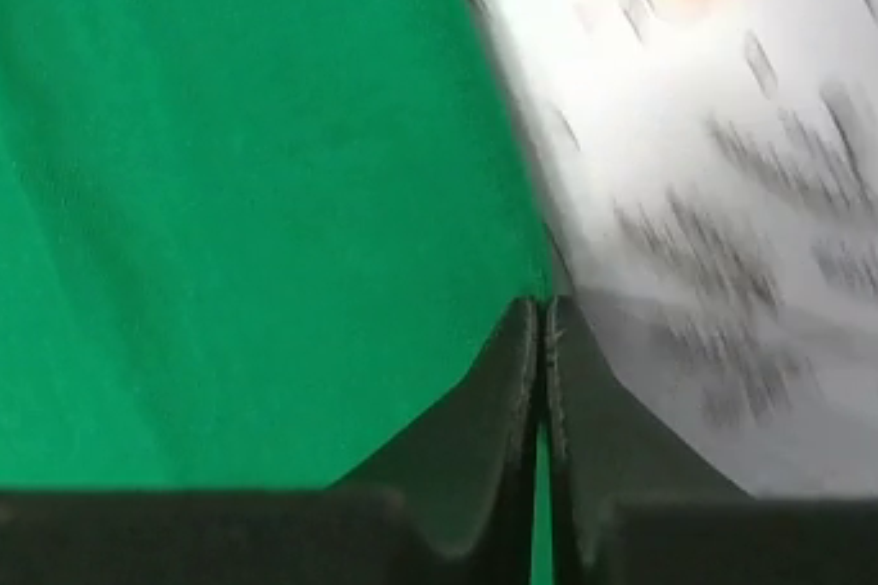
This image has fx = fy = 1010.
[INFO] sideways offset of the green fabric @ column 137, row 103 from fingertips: Left by 2.8 in
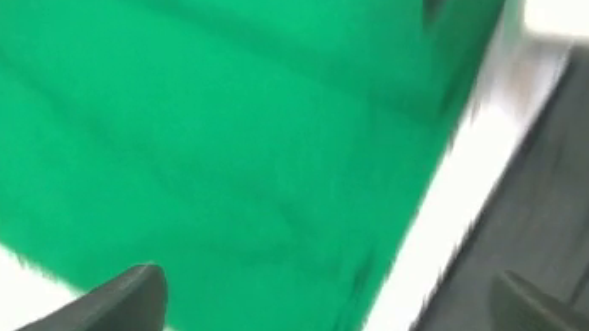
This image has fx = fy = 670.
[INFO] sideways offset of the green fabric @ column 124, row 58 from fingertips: Left by 4.9 in
